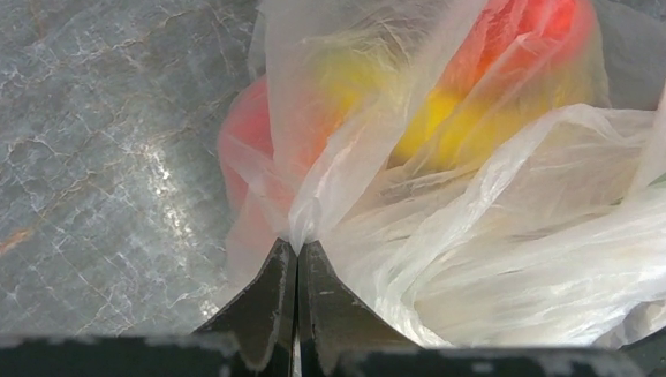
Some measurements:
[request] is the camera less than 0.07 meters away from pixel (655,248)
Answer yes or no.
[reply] No
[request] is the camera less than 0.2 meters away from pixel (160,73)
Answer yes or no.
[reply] No
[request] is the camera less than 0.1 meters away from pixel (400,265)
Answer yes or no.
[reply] No
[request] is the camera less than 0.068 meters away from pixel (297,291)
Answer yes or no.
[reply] No
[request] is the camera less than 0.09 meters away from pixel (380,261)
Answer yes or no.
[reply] No
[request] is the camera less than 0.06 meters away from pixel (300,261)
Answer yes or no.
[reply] No
